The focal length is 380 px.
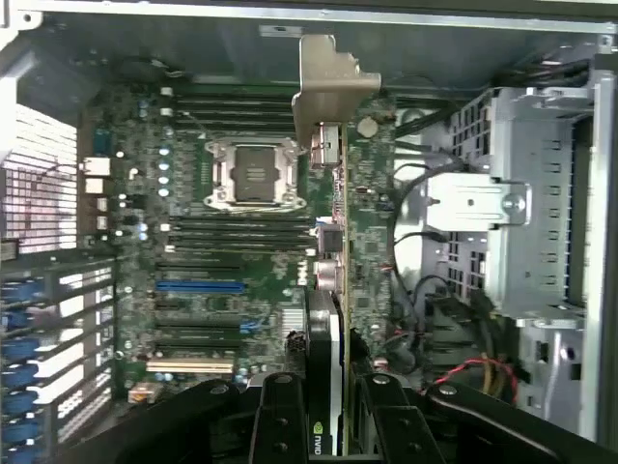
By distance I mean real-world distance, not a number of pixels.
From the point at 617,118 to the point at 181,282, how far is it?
1.266 feet

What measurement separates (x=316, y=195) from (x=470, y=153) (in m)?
0.15

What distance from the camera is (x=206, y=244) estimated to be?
390 millimetres

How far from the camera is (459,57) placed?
1.000ft

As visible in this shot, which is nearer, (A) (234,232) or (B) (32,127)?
(B) (32,127)

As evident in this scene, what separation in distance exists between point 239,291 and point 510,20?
0.32 metres

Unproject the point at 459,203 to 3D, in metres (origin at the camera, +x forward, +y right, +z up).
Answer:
(0.316, 0.126, 0.027)

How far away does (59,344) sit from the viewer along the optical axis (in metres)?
0.30

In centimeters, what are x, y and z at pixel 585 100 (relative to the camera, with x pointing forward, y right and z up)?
(25.9, 19.1, 9.4)

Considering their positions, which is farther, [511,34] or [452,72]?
[452,72]

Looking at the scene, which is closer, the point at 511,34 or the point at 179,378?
the point at 511,34

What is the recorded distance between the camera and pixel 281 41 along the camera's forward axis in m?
0.29

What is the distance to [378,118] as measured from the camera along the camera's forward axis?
1.284 ft

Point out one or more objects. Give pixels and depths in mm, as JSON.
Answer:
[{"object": "gpu", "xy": [327, 338], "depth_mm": 130}, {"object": "processor socket", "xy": [252, 175], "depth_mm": 389}, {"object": "grey drive cage", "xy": [522, 222], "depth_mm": 317}, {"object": "motherboard", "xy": [223, 308], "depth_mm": 395}]

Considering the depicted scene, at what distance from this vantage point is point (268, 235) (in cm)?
39.2

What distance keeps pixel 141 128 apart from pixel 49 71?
112 mm

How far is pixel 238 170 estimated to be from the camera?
38.8 centimetres

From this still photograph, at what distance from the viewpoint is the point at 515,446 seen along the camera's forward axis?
8.2cm
